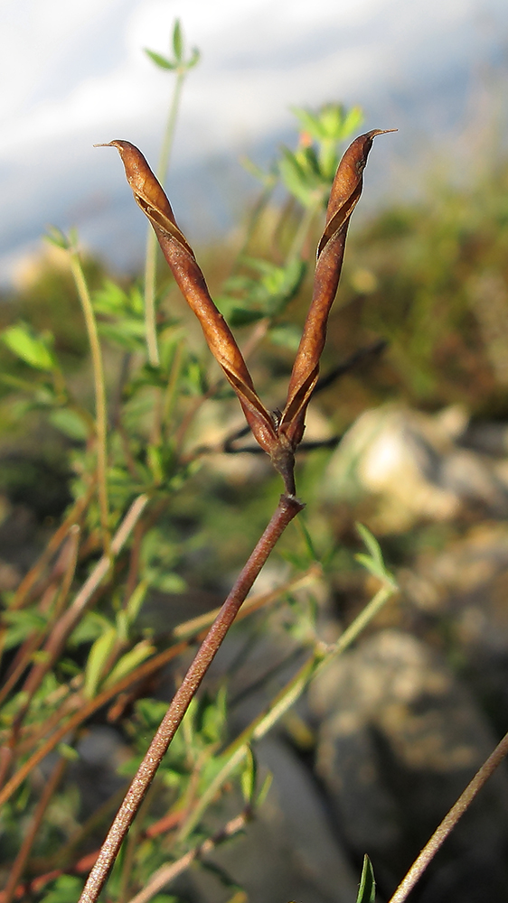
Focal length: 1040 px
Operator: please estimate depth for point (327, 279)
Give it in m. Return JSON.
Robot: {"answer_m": 0.081}
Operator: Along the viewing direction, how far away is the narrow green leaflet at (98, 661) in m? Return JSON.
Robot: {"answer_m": 0.134}
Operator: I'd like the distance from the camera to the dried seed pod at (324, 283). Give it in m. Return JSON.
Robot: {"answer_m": 0.081}
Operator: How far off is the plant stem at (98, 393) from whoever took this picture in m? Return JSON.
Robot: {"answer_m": 0.120}
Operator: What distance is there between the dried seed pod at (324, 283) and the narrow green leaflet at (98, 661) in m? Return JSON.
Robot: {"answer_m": 0.071}
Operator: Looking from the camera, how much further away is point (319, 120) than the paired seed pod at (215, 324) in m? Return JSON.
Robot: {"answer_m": 0.065}
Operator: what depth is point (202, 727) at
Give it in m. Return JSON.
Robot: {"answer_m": 0.132}
